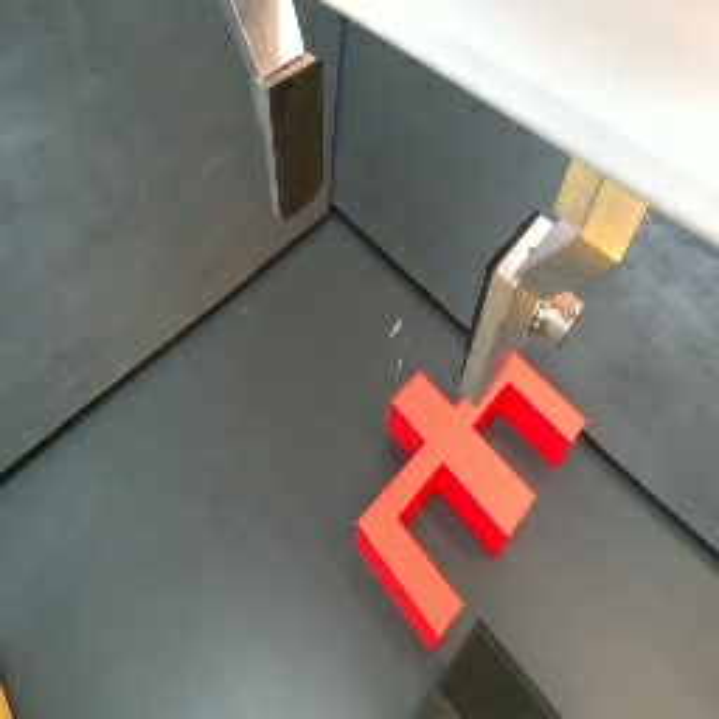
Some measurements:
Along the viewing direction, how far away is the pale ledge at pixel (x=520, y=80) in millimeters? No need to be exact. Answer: 69
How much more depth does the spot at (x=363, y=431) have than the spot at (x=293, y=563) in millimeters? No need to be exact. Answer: 46
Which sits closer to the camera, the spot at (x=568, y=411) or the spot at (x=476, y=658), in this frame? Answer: spot at (x=476, y=658)
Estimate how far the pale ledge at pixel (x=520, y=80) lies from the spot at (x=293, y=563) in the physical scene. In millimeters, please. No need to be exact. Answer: 261
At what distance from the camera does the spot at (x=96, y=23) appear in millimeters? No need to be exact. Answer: 321
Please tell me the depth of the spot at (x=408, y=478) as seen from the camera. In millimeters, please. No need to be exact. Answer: 281
